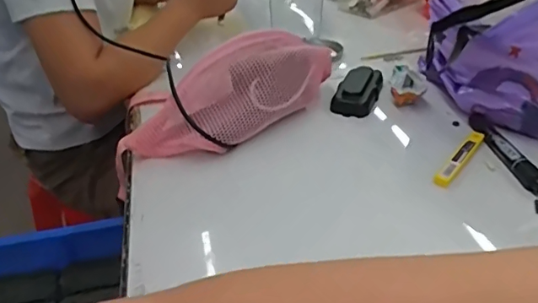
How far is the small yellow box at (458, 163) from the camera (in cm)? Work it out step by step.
Edges: (481, 133), (437, 185)
Actual span ~ 7.4 cm
Span in pixels = sqrt((481 - 437)**2 + (185 - 133)**2) = 68 px
Focal length ~ 510 px
Depth = focal length * actual span / span in pixels = 510 * 7.4 / 68 = 55.5 cm
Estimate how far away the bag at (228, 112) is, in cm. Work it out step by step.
Edges: (116, 170), (328, 49)
Actual span ~ 29.4 cm
Span in pixels = sqrt((328 - 116)**2 + (170 - 49)**2) = 244 px
Depth = focal length * actual span / span in pixels = 510 * 29.4 / 244 = 61.5 cm
